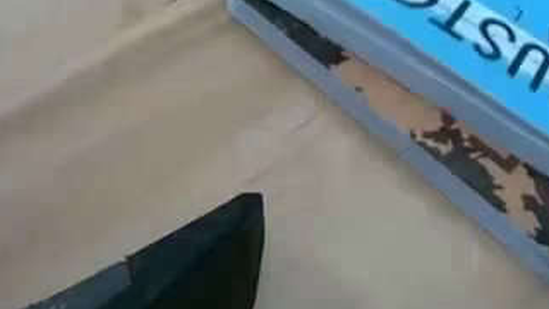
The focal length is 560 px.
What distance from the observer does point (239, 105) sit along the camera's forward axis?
0.455 feet

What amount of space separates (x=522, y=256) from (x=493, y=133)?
0.03 m

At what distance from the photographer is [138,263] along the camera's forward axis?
0.08 meters

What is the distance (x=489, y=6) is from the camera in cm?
12.7

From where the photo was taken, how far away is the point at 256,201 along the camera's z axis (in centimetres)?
10.3

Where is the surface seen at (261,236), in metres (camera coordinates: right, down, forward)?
(-0.002, 0.015, 0.107)

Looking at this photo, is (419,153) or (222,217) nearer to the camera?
(222,217)

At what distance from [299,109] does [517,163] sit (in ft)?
0.18

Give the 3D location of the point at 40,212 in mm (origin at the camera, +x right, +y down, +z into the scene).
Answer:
(-49, 12, 125)

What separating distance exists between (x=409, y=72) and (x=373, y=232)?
0.125 feet

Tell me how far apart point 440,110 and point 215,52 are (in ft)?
0.20

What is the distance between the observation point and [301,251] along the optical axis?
122 mm

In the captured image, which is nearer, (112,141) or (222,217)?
(222,217)

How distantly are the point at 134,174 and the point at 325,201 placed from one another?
0.141 feet

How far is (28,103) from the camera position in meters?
0.14

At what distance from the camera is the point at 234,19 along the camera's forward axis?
151 millimetres

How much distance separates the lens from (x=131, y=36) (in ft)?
0.48

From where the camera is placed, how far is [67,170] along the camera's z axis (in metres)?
0.13

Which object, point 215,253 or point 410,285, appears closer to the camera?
point 215,253

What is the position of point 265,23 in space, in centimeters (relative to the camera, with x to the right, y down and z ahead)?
(-0.2, -3.4, 14.3)
